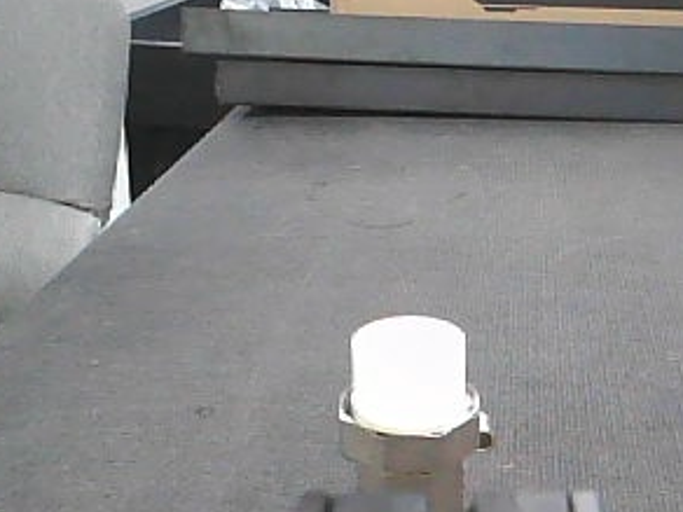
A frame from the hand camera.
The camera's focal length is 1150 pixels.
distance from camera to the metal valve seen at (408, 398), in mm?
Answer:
roughly 312mm
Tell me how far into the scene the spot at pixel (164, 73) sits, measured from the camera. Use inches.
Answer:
roughly 52.3in
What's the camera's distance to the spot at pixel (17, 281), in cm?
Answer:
roughly 126.2cm
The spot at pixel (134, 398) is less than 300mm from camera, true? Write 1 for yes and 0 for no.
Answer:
0
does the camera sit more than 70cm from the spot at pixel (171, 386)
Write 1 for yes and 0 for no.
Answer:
0
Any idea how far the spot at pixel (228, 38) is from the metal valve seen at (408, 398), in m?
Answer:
roughly 0.684m
